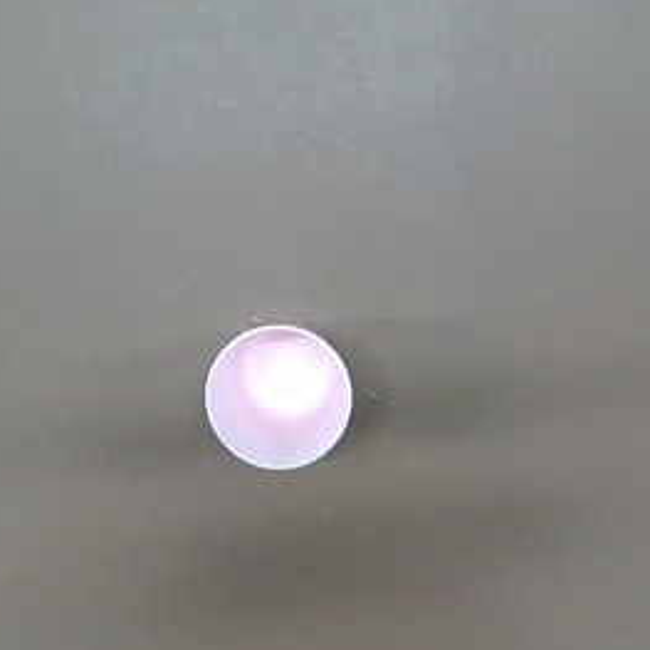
The estimated width of the cup seen at (278, 399) is 3.1 inches.
The cup seen at (278, 399) appears at a camera distance of 21.1 inches.
